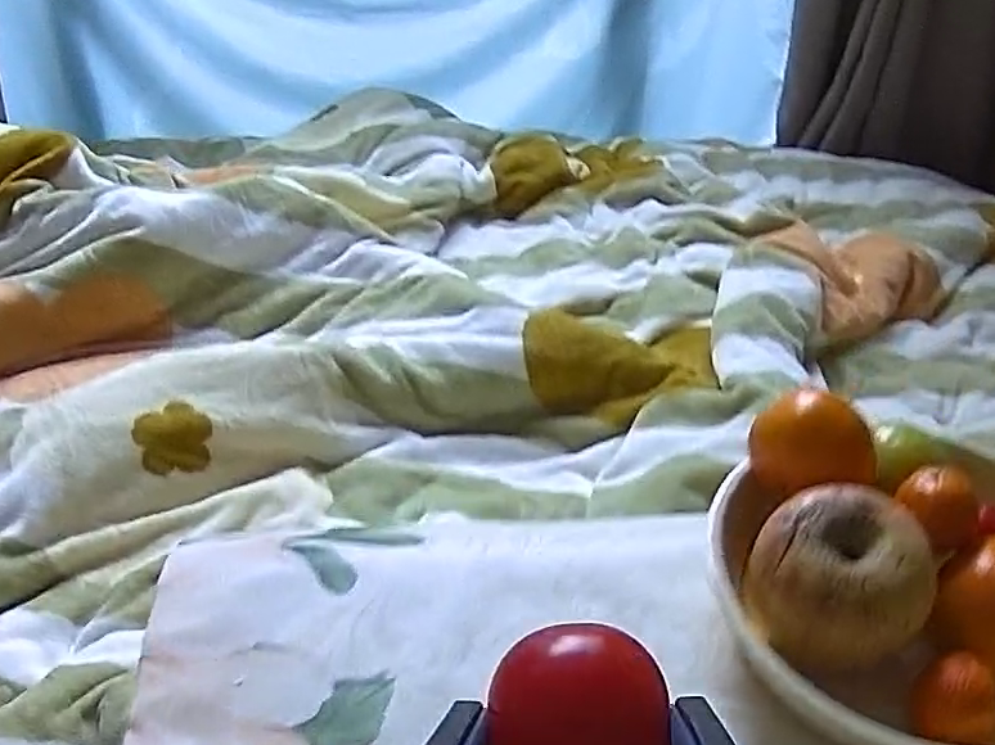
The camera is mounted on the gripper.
If a torch held at the camera lights two identical objects, which ends up lit more weakly, the small red tomato at (576, 723) or the wrinkled apple?
A) the wrinkled apple
B) the small red tomato
A
To put a marker next to the wrinkled apple on the side farthest from the small red tomato at (576, 723), should it go on the right or left of the wrinkled apple in the photo?
A) left
B) right
B
With x increasing to the right across the image, is the x-coordinate of the wrinkled apple less than that of the small red tomato at (576, 723)?
A) yes
B) no
B
If I tell someone to run a cable straight from the camera to one object, which needs less cable, the small red tomato at (576, 723) or the wrinkled apple?
A) the wrinkled apple
B) the small red tomato
B
